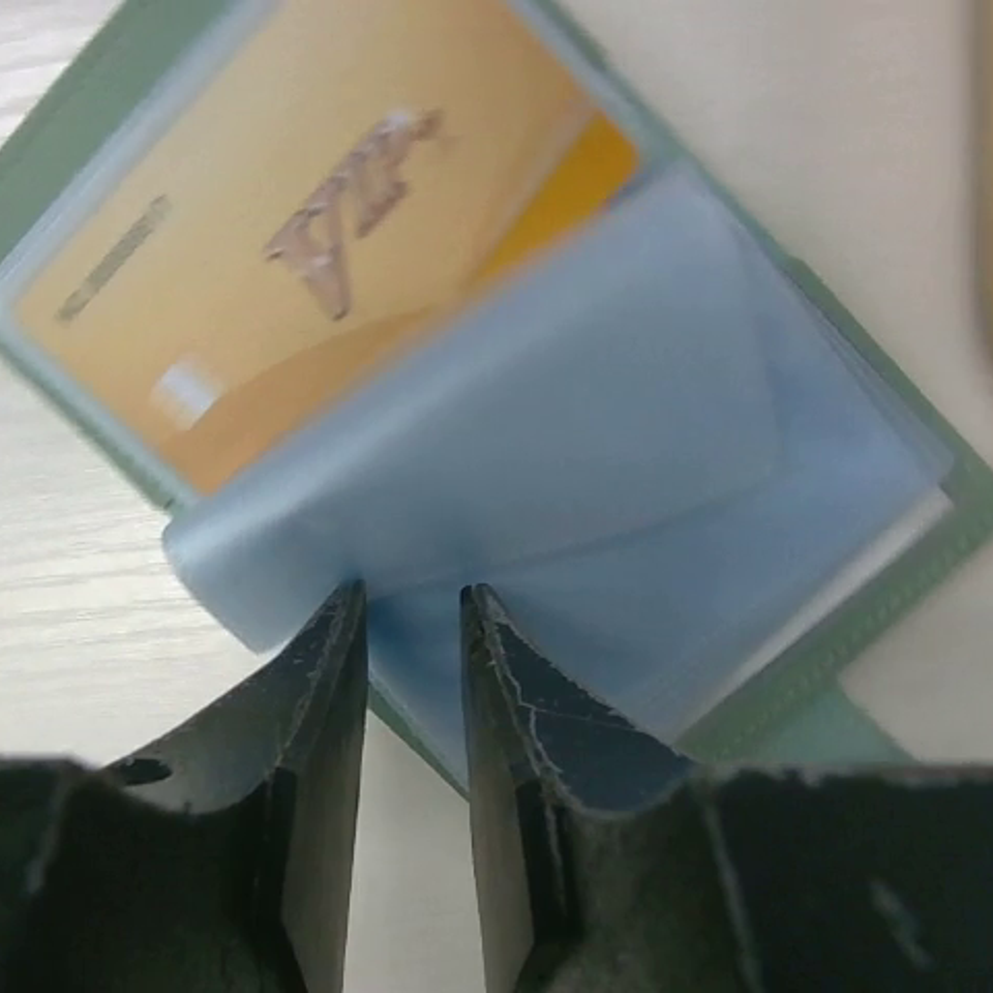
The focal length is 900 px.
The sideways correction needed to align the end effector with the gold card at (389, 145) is 0.3 cm to the left.
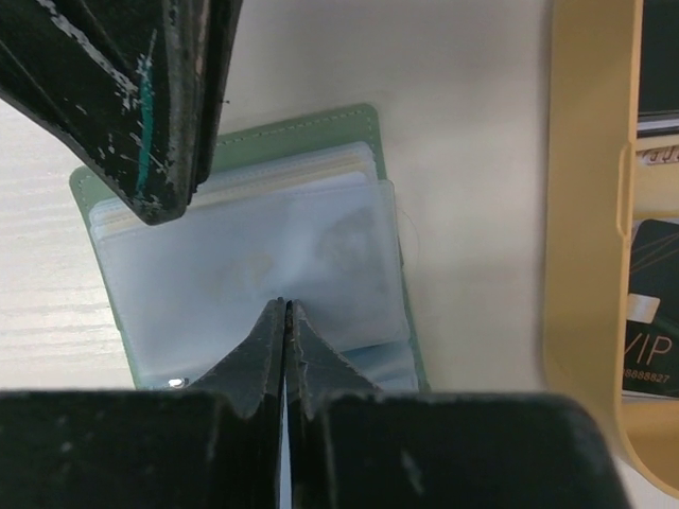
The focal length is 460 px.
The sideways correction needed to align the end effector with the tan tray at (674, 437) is 13.9 cm to the right.
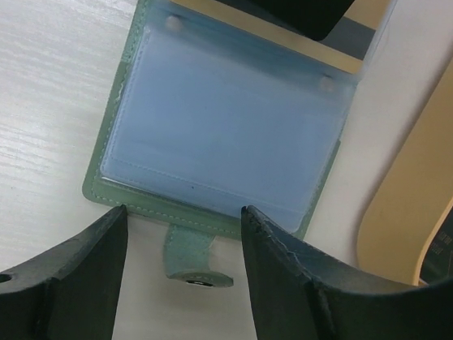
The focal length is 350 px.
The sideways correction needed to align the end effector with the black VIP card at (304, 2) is 4.0 cm to the right.
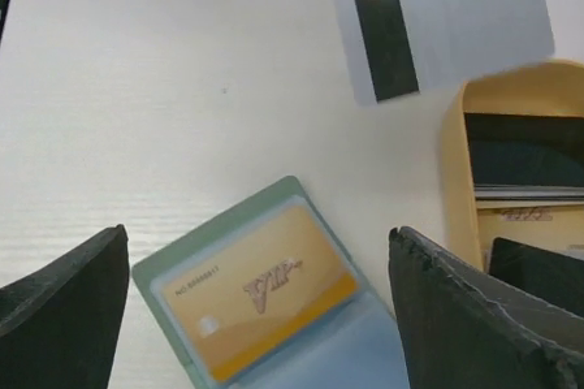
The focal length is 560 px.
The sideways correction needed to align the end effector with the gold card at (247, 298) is 0.6 cm to the left.
